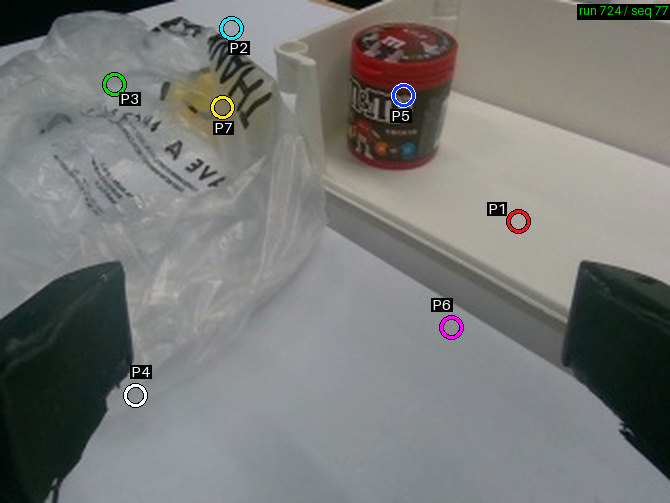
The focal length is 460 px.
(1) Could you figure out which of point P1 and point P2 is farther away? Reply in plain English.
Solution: Point P2.
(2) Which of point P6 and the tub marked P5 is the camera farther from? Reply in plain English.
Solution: My answer is the tub marked P5.
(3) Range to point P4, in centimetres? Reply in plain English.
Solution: Roughly 16.9 centimeters.
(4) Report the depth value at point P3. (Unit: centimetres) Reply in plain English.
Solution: 37.5 centimeters, roughly.
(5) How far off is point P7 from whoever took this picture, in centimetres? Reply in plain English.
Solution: Its depth is about 30.8 centimeters.
